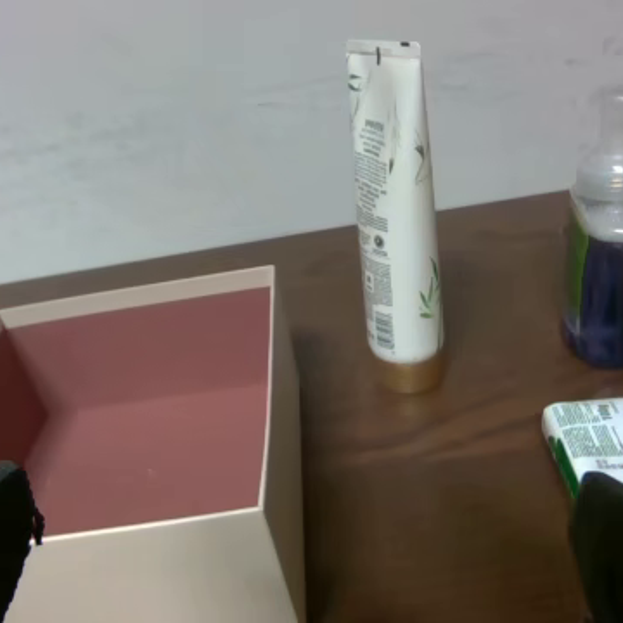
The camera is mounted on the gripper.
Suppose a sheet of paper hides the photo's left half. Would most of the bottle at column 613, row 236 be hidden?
no
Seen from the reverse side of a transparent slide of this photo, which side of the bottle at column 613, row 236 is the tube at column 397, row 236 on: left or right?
right
